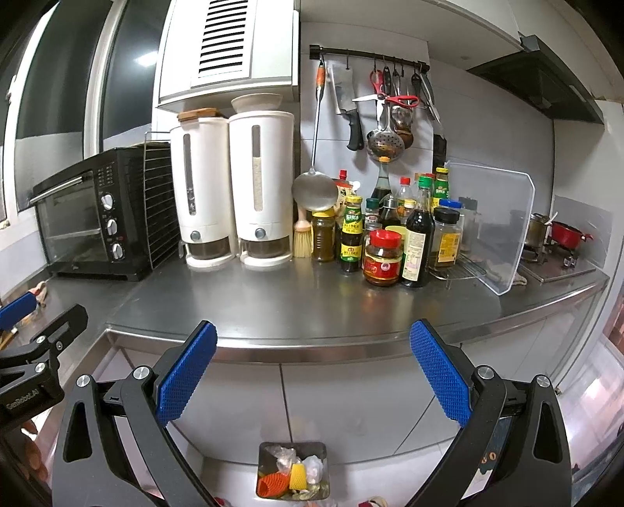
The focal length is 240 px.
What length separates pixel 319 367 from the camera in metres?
0.40

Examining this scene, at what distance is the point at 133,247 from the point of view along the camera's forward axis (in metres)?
0.49

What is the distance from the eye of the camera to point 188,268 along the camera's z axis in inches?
23.49

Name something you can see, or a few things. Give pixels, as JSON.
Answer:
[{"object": "bin", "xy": [291, 477]}]

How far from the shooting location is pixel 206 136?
1.584 ft

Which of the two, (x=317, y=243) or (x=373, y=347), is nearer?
(x=373, y=347)

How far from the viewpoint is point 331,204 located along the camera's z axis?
57.4 centimetres

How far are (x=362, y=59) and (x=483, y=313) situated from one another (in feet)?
2.53

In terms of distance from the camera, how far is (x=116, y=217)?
1.439ft

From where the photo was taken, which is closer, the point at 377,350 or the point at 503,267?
the point at 377,350

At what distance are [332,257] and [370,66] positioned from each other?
61.3 centimetres

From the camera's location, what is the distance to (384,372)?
1.365 feet

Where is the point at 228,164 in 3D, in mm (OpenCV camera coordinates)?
(-217, -241, 571)

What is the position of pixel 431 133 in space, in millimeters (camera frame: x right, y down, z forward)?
(402, -411, 657)

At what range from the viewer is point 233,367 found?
399mm

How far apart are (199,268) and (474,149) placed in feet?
3.59

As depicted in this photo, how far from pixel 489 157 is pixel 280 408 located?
117.9 centimetres

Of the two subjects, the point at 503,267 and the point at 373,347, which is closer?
the point at 373,347
